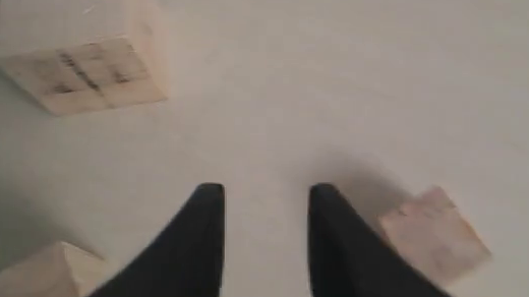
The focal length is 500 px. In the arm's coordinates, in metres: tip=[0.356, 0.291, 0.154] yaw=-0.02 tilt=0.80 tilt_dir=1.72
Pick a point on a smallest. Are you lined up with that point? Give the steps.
Smallest: at (434, 235)
Where the gripper would land if it went straight down: (308, 272)
Offset right in the image ≈ 0.065 m
Offset up in the image ≈ 0.015 m
Image right, in the arm's axes = (cos(yaw), sin(yaw)) = (cos(-0.02), sin(-0.02)) = (1.000, -0.020)
Image up, in the arm's axes = (-sin(yaw), cos(yaw)) = (0.020, 1.000)
Move = offset right × image right + offset up × image up = 0.065 × (1.000, -0.020) + 0.015 × (0.020, 1.000) = (0.065, 0.014) m
New position = tip + move = (0.356, 0.291) + (0.065, 0.014) = (0.421, 0.305) m
Distance to move = √(0.065² + 0.014²) = 0.066 m
Lined up (within 0.02 m)? 0.066 ≥ 0.02, so no
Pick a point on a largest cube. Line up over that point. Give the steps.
Largest cube: at (79, 24)
Where the gripper would land if it went straight down: (308, 272)
Offset right in the image ≈ -0.124 m
Offset up in the image ≈ 0.129 m
Image right, in the arm's axes = (cos(yaw), sin(yaw)) = (cos(-0.02), sin(-0.02)) = (1.000, -0.020)
Image up, in the arm's axes = (-sin(yaw), cos(yaw)) = (0.020, 1.000)
Move = offset right × image right + offset up × image up = -0.124 × (1.000, -0.020) + 0.129 × (0.020, 1.000) = (-0.121, 0.131) m
New position = tip + move = (0.356, 0.291) + (-0.121, 0.131) = (0.235, 0.422) m
Distance to move = √((-0.121)² + 0.131²) = 0.178 m
Lined up before moving (within 0.02 m)? 0.178 ≥ 0.02, so no
